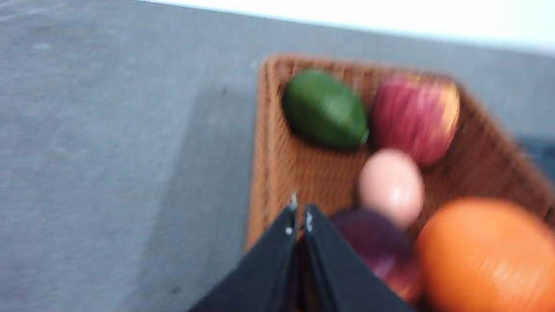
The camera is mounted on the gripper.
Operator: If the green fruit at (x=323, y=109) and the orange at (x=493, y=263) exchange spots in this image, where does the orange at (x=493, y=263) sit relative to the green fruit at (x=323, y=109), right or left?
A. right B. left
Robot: B.
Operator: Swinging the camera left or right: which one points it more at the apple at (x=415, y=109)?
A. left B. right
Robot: B.
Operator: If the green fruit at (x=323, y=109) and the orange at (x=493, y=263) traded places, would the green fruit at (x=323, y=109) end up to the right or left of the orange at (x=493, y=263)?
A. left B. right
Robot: B.
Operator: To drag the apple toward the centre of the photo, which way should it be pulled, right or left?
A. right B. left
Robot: B.
